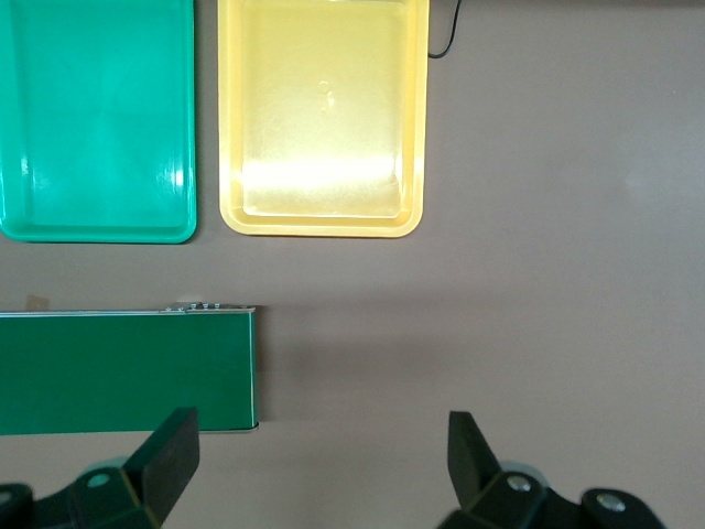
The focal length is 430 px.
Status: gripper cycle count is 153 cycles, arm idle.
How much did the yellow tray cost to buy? The photo can't tell me what the yellow tray cost.
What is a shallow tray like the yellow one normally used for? Holding or carrying items
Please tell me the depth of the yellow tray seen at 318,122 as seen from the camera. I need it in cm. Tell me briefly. Depth: 57.0 cm.
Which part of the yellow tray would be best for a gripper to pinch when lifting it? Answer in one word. Rim
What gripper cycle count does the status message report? 153 cycles
